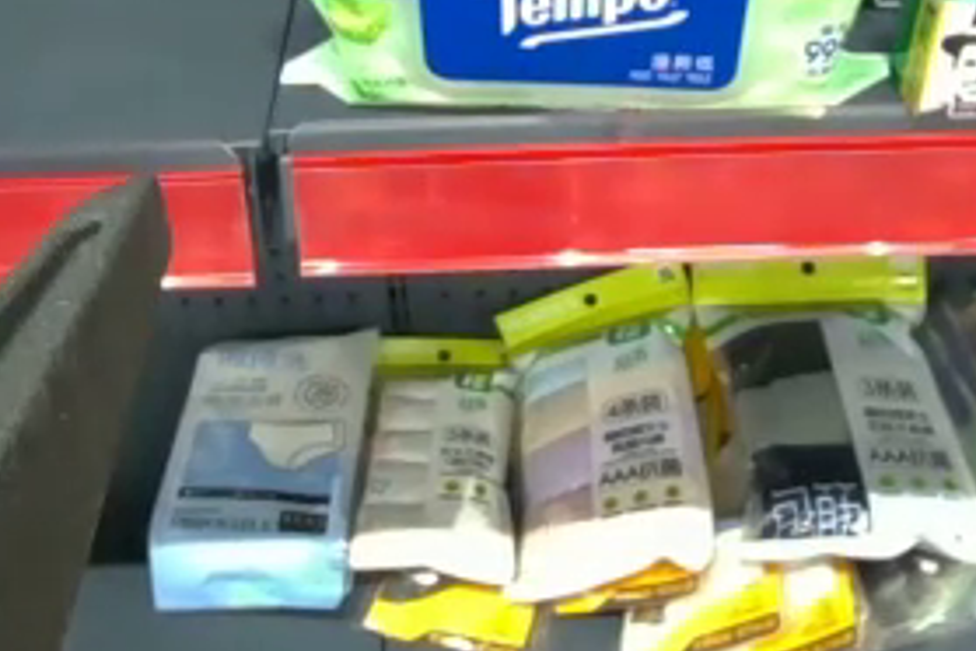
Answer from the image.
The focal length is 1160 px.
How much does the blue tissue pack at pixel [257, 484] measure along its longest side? 17.7 cm
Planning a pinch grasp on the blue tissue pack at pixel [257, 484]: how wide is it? 12.0 cm
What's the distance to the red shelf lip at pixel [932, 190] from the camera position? 37.7 cm
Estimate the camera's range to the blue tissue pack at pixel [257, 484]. 71.9 cm
